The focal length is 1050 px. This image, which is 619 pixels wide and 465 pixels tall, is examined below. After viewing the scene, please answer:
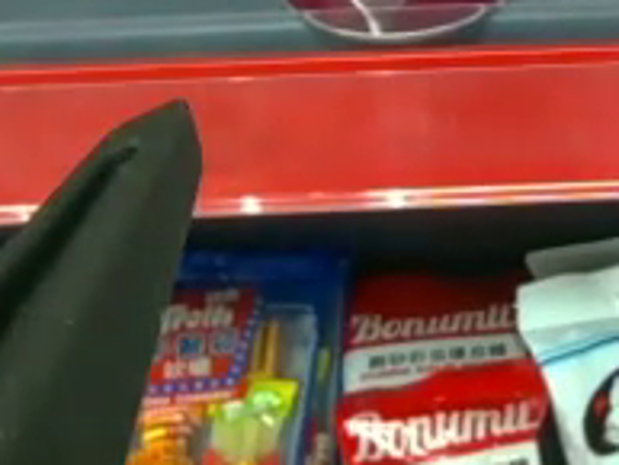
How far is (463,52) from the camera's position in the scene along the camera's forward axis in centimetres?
25.9

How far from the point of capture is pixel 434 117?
0.26m

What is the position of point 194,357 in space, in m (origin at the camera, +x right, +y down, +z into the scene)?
(-0.071, 0.078, 0.694)

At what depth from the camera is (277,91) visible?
268mm

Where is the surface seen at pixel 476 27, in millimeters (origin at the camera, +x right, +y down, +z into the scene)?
(41, -52, 261)

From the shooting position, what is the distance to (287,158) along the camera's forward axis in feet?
0.90

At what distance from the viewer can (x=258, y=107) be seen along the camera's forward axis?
0.886 feet

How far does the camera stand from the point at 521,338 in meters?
0.66

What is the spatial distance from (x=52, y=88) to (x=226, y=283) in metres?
0.46

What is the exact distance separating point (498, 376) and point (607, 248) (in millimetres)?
120

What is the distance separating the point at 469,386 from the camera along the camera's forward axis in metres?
0.64

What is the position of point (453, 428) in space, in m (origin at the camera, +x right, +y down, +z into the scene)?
(0.083, 0.115, 0.621)

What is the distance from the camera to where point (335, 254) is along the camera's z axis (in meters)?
0.74

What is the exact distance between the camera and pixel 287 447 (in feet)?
2.13
